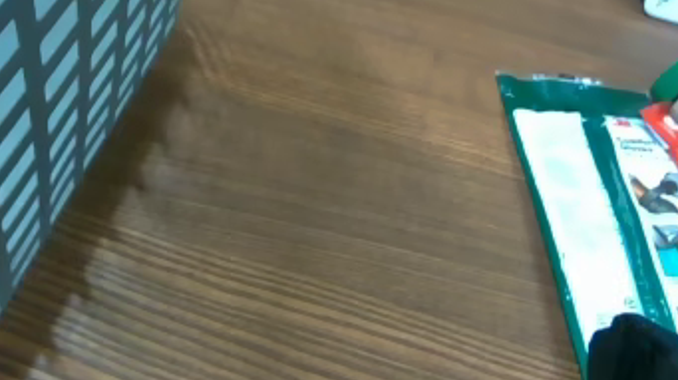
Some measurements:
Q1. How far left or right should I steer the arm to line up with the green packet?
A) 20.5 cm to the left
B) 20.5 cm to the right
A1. B

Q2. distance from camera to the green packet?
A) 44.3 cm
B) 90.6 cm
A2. A

